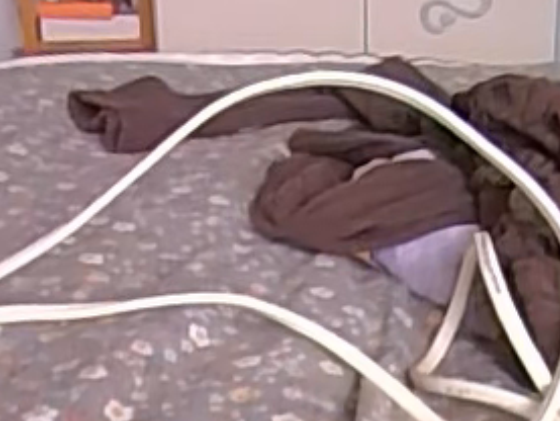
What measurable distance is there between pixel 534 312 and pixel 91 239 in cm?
25.9

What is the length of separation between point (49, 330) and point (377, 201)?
0.627 feet

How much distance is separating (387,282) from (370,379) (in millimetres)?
121

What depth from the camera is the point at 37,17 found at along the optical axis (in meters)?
2.659

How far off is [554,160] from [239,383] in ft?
0.765

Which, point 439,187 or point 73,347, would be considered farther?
point 439,187

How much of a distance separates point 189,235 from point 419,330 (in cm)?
14.9

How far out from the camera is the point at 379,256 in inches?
25.07

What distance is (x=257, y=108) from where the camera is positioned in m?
0.901

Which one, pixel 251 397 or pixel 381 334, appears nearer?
pixel 251 397

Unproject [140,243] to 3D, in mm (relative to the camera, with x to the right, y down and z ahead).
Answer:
(-77, 19, 637)

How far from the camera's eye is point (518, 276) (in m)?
0.508

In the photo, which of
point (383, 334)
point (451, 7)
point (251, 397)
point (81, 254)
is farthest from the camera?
point (451, 7)

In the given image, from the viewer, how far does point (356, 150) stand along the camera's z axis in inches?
29.58

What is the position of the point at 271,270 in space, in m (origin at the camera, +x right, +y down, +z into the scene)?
(-0.004, 0.033, 0.633)

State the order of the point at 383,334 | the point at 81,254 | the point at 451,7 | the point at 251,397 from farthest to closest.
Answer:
the point at 451,7 > the point at 81,254 > the point at 383,334 > the point at 251,397

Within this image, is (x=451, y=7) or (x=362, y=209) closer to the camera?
(x=362, y=209)

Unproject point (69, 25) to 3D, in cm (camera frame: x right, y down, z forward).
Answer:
(-48.2, -42.8, 267.8)

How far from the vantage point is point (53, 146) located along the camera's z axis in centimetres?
80.5

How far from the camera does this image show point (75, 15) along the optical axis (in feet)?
8.897

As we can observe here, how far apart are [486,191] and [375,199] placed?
2.48 inches

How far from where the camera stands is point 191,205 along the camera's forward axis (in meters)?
0.693

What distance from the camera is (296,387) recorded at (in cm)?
49.0
